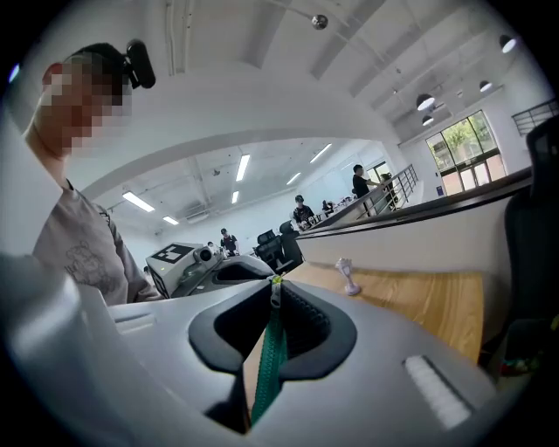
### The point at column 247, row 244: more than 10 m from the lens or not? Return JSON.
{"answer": false}

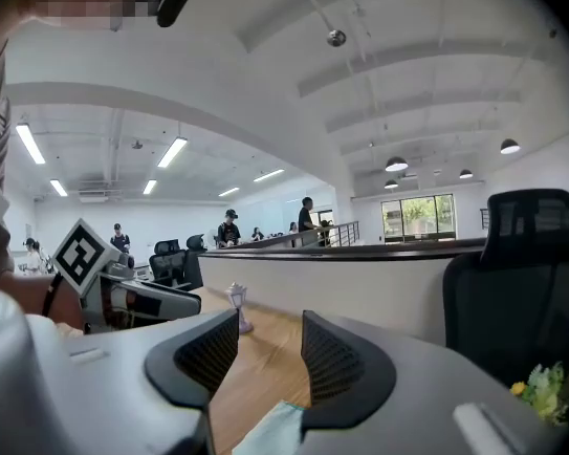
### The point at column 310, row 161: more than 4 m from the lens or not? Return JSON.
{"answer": false}

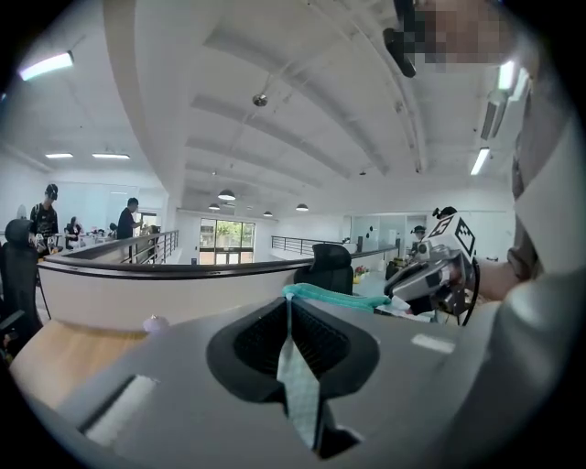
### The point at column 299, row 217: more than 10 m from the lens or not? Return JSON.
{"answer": false}

